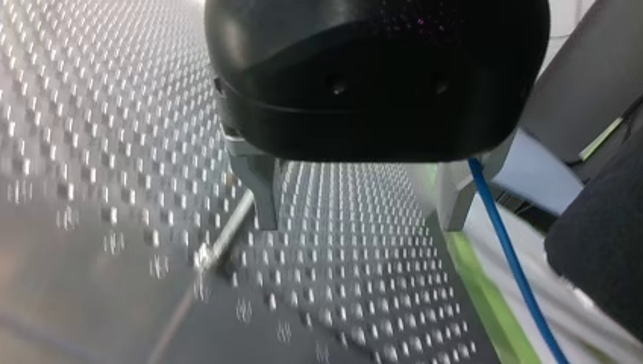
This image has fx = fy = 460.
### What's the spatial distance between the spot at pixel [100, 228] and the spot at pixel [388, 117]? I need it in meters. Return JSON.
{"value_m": 0.155}

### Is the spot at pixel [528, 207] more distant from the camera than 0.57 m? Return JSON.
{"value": true}

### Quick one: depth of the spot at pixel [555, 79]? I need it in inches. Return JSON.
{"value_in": 54.4}

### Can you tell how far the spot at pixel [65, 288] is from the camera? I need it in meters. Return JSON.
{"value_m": 0.158}

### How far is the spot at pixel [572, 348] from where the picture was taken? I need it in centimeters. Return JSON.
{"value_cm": 42.0}

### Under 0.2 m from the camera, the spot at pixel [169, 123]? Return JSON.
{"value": false}

